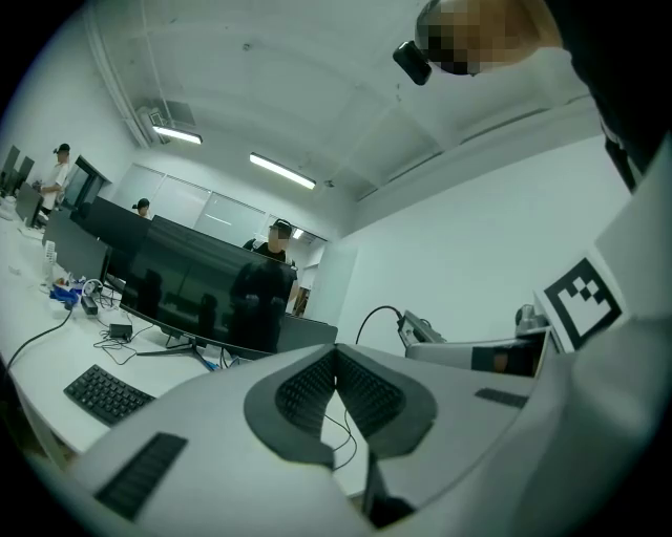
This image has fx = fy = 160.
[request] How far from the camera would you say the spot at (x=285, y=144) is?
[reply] 2.360 m
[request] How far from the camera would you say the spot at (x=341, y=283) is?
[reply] 2.661 m
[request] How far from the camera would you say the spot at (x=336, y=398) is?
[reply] 0.527 m
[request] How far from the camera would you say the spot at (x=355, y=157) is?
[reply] 2.384 m
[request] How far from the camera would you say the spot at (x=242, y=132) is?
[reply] 2.139 m
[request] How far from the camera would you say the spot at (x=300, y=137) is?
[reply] 2.018 m
